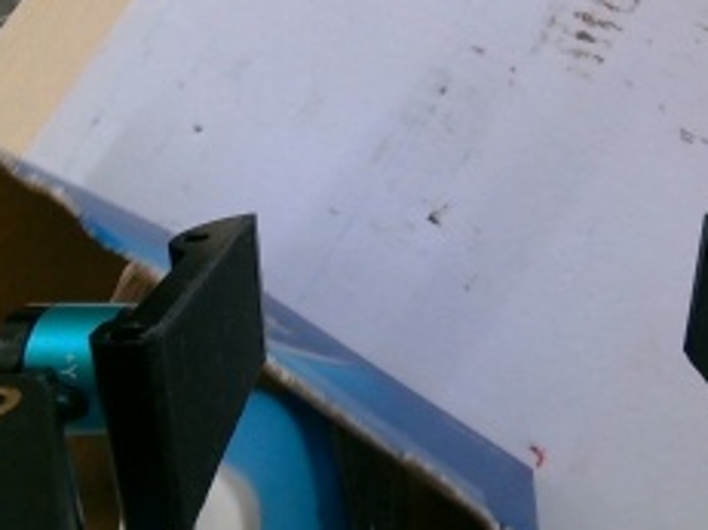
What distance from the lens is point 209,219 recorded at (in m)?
0.400

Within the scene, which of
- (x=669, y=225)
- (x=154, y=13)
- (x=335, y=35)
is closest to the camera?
(x=669, y=225)

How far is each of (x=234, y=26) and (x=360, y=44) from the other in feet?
0.270

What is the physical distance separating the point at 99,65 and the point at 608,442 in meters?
0.377

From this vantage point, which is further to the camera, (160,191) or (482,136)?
(160,191)

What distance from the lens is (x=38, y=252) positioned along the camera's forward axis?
1.080 feet

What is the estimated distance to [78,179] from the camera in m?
0.425

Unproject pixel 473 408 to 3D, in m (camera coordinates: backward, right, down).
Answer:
(-0.347, 0.063, 0.075)

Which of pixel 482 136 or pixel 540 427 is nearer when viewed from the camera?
pixel 540 427

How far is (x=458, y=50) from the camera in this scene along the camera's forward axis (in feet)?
1.249

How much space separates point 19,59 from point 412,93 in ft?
0.910

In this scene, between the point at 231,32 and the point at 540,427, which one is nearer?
the point at 540,427

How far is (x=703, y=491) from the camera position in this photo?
313mm

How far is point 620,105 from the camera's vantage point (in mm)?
353

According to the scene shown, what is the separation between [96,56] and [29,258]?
171 millimetres

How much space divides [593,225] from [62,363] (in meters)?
0.313

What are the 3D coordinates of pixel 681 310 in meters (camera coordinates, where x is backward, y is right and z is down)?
(-0.329, 0.170, 0.024)

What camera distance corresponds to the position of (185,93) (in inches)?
16.45

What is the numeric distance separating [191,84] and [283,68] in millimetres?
59

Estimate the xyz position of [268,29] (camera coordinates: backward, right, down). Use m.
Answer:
(-0.412, -0.052, -0.146)

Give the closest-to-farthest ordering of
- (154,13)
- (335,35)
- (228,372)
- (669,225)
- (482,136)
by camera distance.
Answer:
(228,372), (669,225), (482,136), (335,35), (154,13)

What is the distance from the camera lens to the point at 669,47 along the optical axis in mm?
352

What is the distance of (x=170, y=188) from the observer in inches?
16.12
